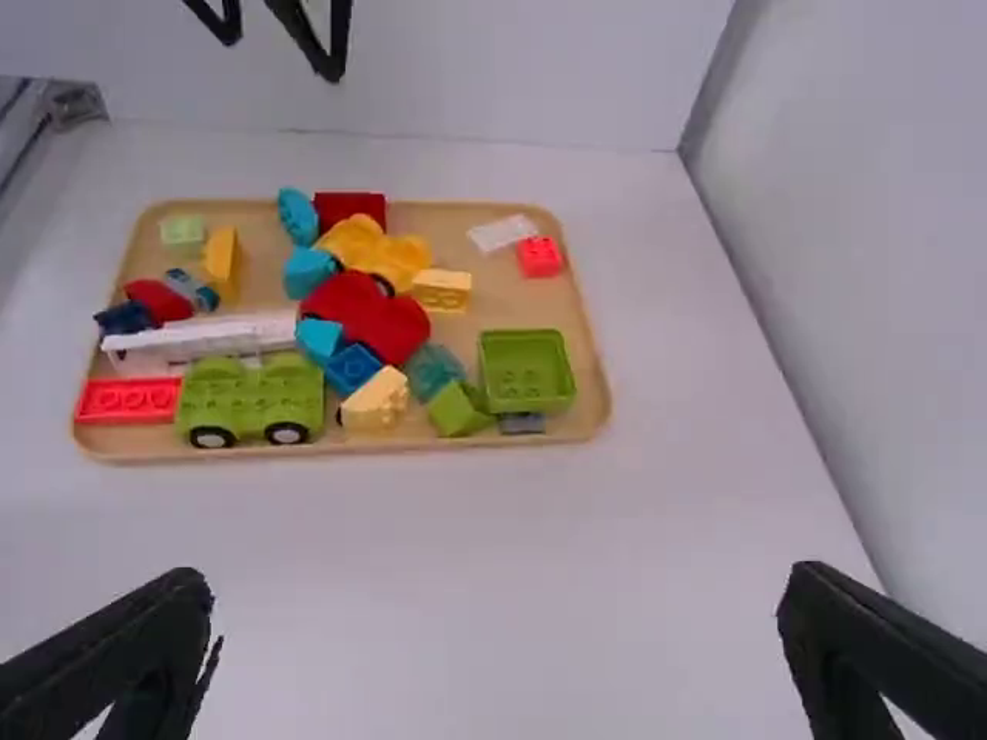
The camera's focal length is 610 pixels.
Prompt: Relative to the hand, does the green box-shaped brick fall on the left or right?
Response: right

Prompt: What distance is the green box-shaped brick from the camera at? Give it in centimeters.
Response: 44.2

